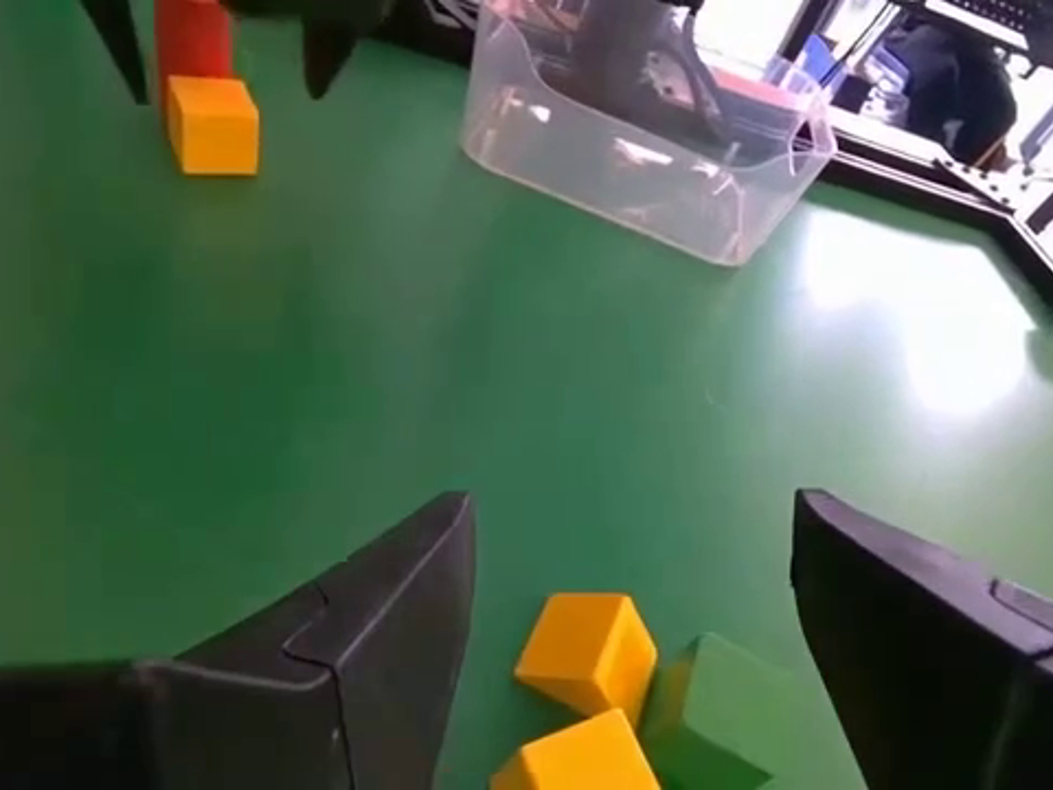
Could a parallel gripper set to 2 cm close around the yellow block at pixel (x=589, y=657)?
no
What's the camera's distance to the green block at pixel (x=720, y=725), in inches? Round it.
Estimated at 7 in.
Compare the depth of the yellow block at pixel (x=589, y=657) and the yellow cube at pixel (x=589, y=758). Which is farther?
The yellow block is further away.
